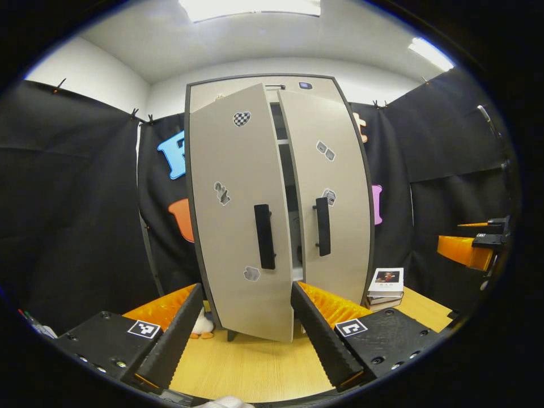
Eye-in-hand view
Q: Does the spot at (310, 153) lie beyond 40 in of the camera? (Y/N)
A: N
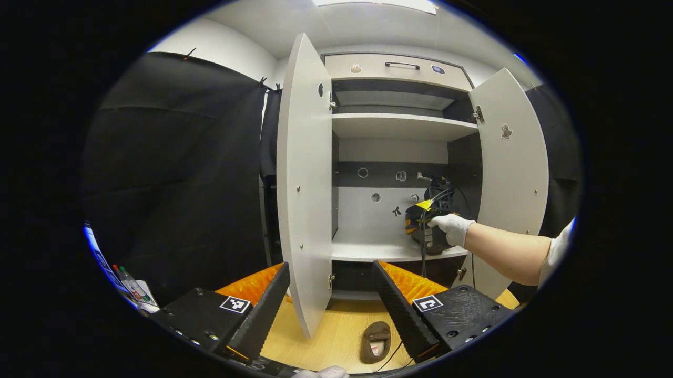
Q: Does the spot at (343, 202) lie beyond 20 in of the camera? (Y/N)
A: Y
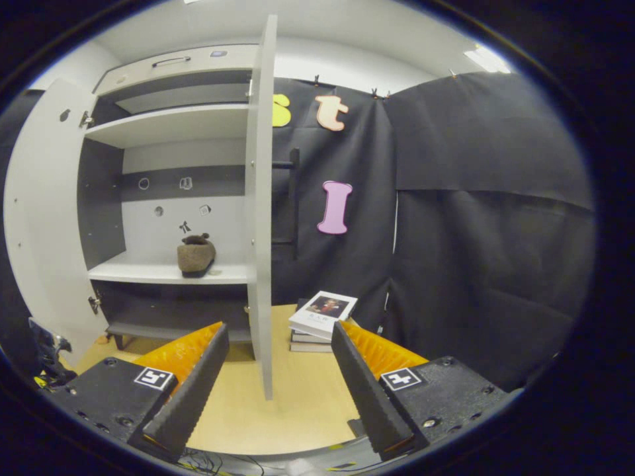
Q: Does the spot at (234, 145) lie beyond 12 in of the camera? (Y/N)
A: Y
